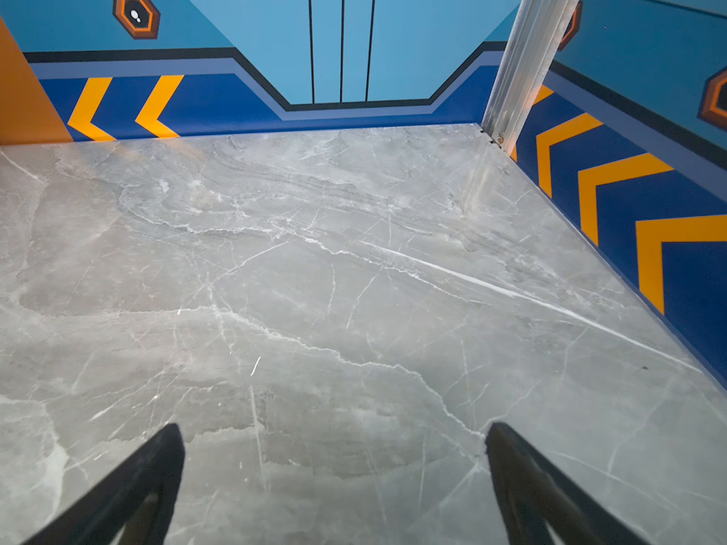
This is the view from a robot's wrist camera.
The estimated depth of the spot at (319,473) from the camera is 0.156 metres.
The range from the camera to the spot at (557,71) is 0.382 metres.
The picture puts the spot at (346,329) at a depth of 0.209 metres.
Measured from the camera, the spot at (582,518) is 0.066 metres away.
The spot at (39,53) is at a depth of 0.303 metres.
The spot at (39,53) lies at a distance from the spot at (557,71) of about 0.597 metres.
